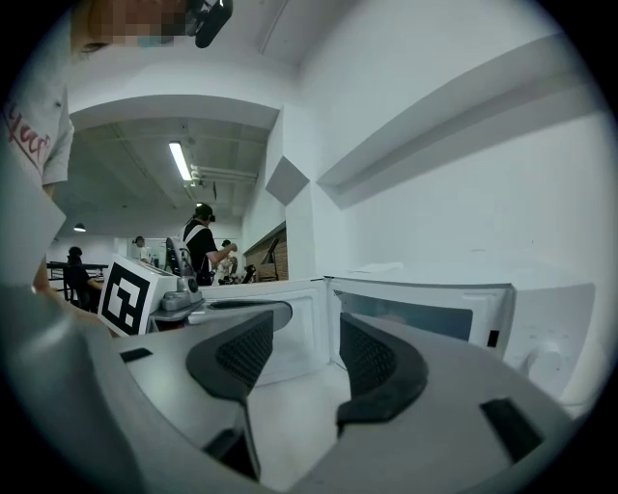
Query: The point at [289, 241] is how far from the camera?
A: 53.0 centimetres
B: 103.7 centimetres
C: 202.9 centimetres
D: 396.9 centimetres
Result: B
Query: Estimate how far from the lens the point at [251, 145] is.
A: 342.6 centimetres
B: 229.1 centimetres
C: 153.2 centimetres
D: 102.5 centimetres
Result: B
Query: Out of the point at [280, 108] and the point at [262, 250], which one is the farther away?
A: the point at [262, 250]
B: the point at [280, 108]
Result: A
